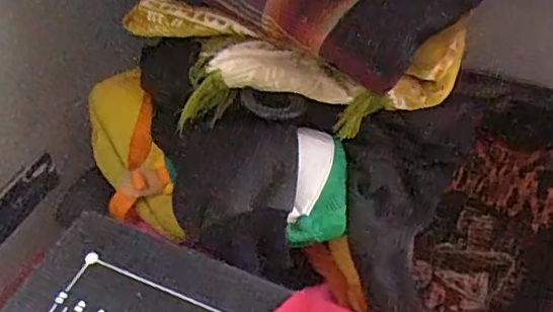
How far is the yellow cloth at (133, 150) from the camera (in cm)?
69.1
